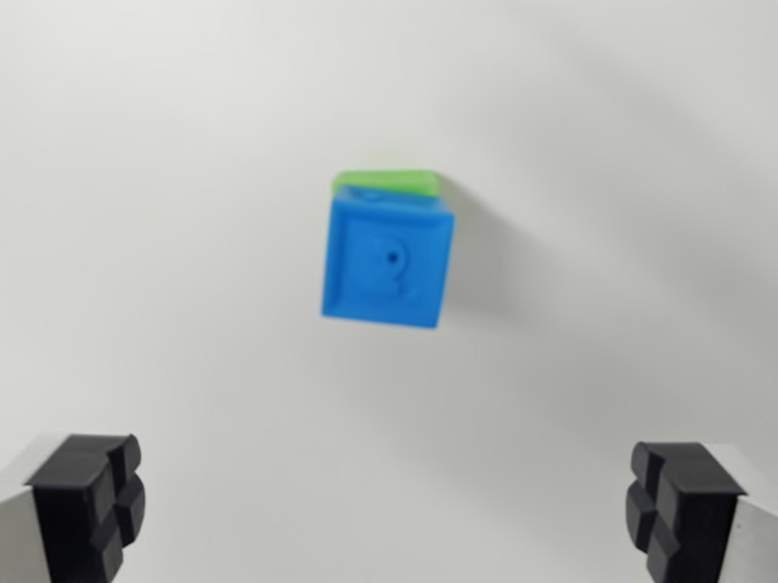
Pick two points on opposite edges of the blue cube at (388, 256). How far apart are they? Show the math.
Actual span ≈ 5.2 cm
Edge pixels: (328, 249), (447, 263)
Span in the image = √((447 − 328)² + (263 − 249)²) = 120 px
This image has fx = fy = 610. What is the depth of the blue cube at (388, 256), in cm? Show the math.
Distance = focal length × actual span ÷ span in the image = 610 × 5.2 ÷ 120 = 26.4 cm
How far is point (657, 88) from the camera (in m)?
0.347
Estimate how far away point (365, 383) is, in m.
0.396
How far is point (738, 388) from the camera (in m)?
0.397
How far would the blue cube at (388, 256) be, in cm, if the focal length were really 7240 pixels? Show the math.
Distance = focal length × actual span ÷ span in the image = 7240 × 5.2 ÷ 120 = 313.7 cm
